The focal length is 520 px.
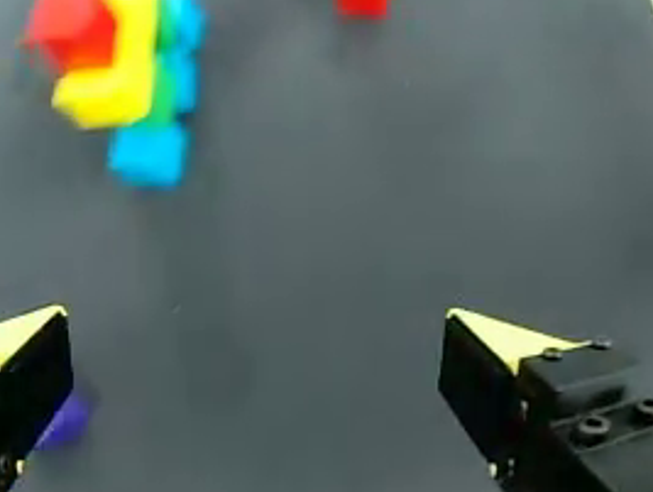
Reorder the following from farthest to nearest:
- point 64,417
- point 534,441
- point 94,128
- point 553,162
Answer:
1. point 94,128
2. point 553,162
3. point 64,417
4. point 534,441

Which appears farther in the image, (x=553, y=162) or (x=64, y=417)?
(x=553, y=162)

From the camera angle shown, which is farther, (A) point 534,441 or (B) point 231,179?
(B) point 231,179

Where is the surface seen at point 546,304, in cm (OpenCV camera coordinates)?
(11.9, 3.6, 26.2)

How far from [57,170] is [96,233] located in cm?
5.5

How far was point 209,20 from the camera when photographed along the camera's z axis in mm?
310

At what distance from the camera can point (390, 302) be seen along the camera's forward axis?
268 millimetres

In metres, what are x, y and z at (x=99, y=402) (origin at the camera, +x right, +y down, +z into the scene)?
(-0.123, 0.094, 0.263)

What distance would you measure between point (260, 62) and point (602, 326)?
257mm

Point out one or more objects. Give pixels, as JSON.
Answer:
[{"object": "purple cube", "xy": [62, 419]}]

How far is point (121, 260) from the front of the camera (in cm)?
28.0

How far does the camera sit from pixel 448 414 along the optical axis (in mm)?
254

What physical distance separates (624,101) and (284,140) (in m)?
0.22

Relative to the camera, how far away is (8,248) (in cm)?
28.4

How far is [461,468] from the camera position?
0.25 metres

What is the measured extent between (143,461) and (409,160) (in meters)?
0.22

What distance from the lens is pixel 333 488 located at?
0.817 feet

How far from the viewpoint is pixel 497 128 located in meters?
0.28
